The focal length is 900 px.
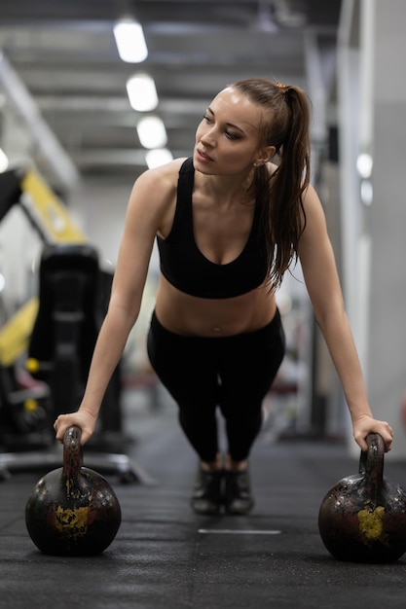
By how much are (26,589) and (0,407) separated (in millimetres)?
3868

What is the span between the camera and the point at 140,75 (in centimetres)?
1088

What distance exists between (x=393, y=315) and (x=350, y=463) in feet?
2.90

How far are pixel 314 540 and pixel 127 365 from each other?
44.0ft

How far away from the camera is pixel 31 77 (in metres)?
11.6

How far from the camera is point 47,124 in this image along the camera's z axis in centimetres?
1348

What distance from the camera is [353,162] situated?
21.9 ft

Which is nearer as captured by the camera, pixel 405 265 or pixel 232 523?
pixel 232 523

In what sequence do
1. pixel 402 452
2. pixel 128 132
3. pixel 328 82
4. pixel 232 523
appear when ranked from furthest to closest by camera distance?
pixel 128 132, pixel 328 82, pixel 402 452, pixel 232 523

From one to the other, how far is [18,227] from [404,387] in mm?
8686

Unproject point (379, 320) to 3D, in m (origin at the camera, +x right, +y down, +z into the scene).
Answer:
(1.02, 0.09, 5.18)

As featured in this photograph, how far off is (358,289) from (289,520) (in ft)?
11.1

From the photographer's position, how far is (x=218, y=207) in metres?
2.14

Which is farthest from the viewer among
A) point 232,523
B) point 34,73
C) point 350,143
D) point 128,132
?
point 128,132

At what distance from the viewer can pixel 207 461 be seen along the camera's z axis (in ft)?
8.95

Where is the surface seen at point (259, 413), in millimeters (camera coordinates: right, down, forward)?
(166, 321, 2633)

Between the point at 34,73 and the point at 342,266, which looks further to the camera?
the point at 34,73

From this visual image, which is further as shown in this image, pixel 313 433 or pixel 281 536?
pixel 313 433

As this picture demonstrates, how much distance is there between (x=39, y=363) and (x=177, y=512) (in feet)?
5.15

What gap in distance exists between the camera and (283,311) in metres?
11.7

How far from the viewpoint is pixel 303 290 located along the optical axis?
34.3 feet

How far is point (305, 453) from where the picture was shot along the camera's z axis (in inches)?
232

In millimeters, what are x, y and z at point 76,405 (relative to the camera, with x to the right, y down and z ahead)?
(-547, 435, 3879)
